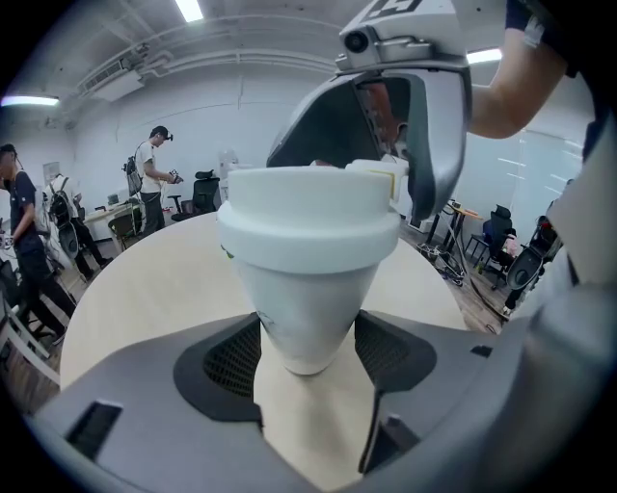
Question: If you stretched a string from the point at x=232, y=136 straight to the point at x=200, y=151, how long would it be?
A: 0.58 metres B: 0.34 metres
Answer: A

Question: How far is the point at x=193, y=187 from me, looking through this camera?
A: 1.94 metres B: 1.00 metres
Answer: A

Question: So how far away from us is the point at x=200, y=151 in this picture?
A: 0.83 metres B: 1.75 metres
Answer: B

